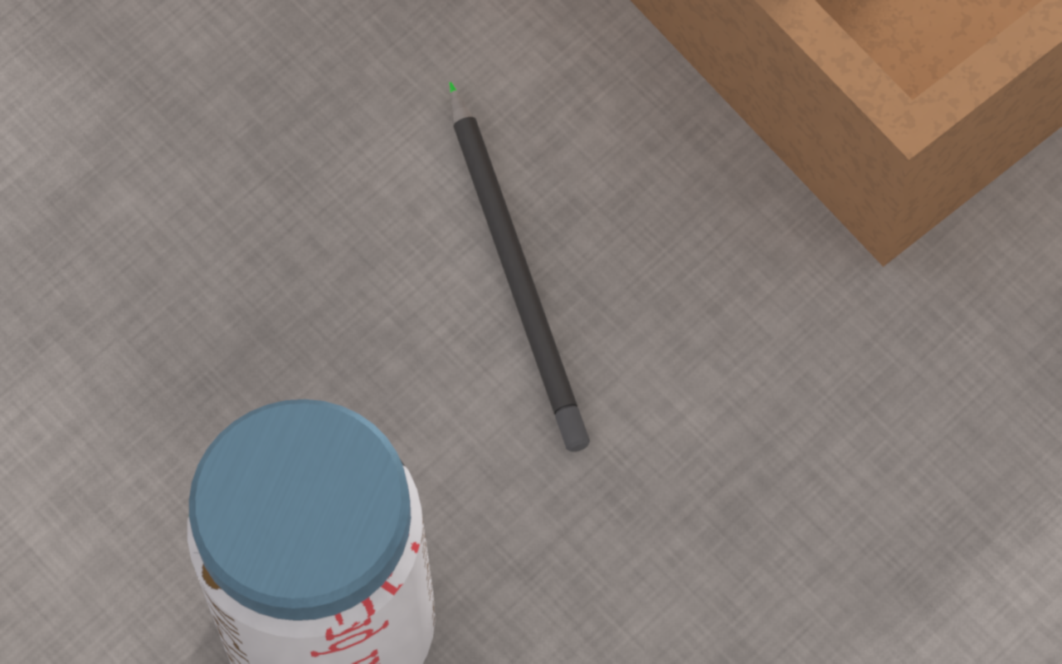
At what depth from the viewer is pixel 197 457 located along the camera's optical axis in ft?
2.910

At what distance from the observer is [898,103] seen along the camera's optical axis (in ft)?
2.773

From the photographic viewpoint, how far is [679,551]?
0.874 m

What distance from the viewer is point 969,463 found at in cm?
88.3

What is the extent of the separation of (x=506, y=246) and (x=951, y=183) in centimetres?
13.4

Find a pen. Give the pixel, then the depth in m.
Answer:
(518,276), 0.900 m

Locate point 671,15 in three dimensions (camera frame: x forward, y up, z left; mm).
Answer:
(922, 97, -43)

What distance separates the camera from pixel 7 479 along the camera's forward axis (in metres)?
0.885

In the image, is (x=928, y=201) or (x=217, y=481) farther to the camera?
(x=928, y=201)

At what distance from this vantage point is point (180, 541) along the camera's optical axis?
2.878ft

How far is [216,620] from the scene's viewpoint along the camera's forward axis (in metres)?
0.809

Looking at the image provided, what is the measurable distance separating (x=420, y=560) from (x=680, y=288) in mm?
156

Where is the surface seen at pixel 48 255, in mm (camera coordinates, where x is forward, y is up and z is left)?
(913, 23, 147)

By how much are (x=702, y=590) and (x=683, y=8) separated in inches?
7.01

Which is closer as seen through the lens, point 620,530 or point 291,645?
point 291,645

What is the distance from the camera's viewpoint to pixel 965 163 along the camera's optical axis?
88.1 cm

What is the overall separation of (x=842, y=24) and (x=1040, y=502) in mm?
166

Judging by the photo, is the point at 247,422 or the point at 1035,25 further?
the point at 1035,25
